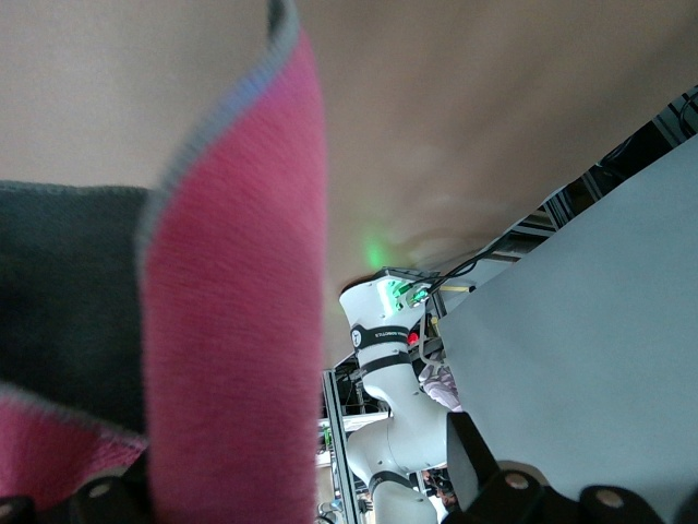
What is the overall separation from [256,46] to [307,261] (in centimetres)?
37.9

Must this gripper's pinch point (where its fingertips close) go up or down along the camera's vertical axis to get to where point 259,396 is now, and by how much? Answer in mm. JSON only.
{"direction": "up", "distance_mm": 25}

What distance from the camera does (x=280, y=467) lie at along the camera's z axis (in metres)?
0.111

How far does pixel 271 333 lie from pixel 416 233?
2.300 feet

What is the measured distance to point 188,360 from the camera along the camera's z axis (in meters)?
0.109

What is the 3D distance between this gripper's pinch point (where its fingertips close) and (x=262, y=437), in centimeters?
5.7

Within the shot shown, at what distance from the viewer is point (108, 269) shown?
6.68 inches

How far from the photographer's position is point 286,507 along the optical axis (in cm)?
11.0

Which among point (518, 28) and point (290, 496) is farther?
point (518, 28)

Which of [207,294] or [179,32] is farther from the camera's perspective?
[179,32]

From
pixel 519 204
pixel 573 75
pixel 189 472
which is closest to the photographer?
pixel 189 472

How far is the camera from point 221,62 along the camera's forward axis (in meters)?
0.430

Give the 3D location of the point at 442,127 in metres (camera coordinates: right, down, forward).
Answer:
(0.122, -0.184, 0.569)

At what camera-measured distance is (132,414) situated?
0.501ft

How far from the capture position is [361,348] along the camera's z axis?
2.967 feet

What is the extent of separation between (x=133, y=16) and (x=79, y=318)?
338 millimetres

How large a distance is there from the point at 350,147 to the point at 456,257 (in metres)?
0.439

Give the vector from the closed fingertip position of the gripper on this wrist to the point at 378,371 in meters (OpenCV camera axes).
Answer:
(0.066, 0.160, 0.695)

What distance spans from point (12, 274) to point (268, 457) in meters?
0.125

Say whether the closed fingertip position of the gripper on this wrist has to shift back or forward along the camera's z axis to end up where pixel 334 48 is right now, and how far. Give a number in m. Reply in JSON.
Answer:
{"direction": "forward", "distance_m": 0.276}

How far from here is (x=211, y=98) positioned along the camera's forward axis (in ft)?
1.513

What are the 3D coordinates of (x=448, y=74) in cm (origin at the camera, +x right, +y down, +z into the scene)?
(11.4, -22.2, 49.5)

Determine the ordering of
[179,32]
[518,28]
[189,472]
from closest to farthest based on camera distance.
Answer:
1. [189,472]
2. [179,32]
3. [518,28]

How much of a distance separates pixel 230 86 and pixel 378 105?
0.574 feet

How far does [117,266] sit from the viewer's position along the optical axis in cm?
17.1

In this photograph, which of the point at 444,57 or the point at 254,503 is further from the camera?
the point at 444,57

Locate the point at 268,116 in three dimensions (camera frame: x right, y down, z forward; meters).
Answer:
(-0.024, -0.042, 0.121)
